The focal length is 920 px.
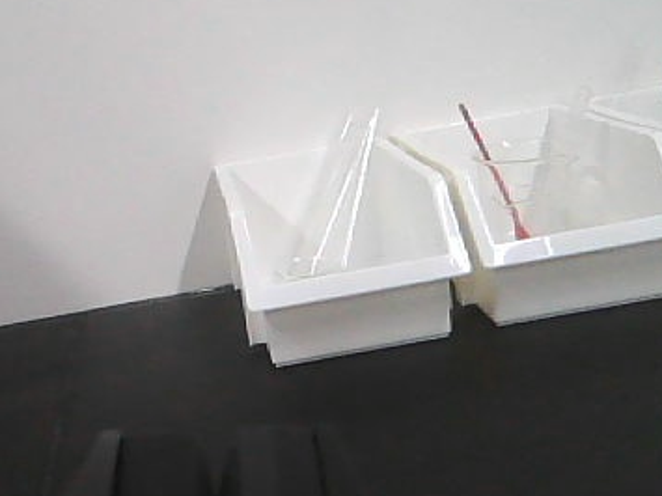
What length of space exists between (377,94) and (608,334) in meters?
0.307

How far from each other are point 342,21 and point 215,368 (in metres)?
0.332

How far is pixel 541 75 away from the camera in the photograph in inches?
33.96

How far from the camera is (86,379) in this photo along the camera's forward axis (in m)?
0.671

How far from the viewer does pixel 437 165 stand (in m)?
0.721

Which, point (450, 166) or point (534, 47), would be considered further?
point (534, 47)

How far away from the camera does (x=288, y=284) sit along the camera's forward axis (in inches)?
24.26

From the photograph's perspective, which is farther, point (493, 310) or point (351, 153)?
point (351, 153)

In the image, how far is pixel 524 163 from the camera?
2.791 feet

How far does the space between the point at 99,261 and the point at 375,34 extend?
31.7cm

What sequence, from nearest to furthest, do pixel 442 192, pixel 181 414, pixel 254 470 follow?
pixel 254 470, pixel 181 414, pixel 442 192

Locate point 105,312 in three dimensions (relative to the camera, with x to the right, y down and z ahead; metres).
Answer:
(-0.203, 0.058, 0.814)

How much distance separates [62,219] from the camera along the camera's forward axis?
0.802m

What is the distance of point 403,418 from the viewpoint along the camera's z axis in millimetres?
559

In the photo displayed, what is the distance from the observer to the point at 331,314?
25.19 inches

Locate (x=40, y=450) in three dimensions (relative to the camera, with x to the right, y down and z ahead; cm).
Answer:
(-18.5, 13.0, 57.3)

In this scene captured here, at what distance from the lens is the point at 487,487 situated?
0.481 meters

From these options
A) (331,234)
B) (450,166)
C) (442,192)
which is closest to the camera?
(442,192)

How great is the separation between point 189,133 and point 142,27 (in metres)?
0.099

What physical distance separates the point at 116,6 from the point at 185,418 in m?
0.369

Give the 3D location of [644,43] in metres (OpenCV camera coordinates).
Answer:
(0.277, -0.183, 0.877)

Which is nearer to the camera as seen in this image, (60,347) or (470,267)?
(470,267)

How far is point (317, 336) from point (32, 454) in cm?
20.8
